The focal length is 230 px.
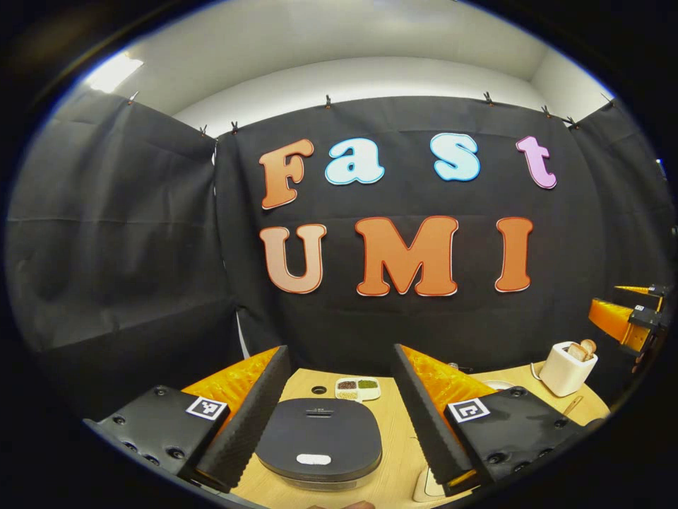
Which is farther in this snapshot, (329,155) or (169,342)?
(329,155)

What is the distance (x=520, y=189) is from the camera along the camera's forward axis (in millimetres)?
617

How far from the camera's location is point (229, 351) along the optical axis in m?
0.997

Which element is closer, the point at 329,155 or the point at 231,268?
the point at 329,155

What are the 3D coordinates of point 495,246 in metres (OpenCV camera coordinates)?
(0.567, -0.034, 0.675)

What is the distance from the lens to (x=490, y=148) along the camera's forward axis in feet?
2.129

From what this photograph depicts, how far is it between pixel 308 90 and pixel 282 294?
50.26 inches

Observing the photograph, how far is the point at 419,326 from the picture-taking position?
30.59 inches

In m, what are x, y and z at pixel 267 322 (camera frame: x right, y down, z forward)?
(-0.386, 0.411, 1.120)

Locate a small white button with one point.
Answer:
(313, 459)

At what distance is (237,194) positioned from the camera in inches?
43.57

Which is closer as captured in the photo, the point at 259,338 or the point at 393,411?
the point at 393,411

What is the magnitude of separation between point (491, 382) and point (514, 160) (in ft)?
3.166

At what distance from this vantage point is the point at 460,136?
0.684m

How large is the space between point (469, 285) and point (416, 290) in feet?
0.663

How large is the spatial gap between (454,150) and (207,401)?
3.154 ft

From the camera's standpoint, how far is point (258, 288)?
1118 mm

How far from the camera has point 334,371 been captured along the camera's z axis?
3.045 feet
